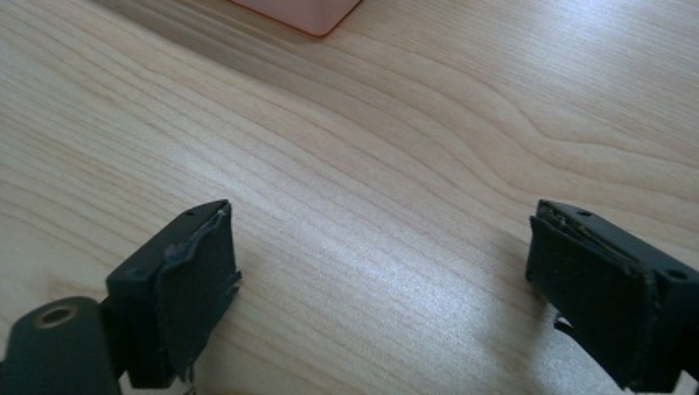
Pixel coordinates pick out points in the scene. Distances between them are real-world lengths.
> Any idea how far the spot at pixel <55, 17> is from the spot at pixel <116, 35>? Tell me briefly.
3.2 centimeters or so.
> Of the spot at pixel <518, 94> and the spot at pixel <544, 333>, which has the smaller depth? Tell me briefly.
The nearer one is the spot at pixel <544, 333>.
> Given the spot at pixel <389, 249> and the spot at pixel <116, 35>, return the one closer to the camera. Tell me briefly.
The spot at pixel <389, 249>, I think.
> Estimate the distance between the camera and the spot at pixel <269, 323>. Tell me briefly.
Looks like 9.7 centimeters.
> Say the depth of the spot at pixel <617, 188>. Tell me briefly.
About 11.3 centimeters.
